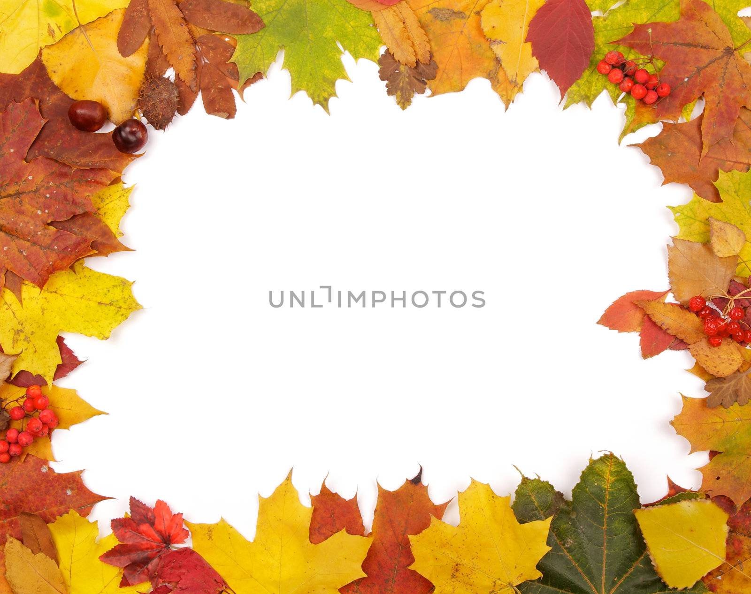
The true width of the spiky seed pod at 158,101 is three centimetres.
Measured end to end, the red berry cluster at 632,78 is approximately five centimetres.
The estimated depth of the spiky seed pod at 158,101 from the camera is forty-seven centimetres.
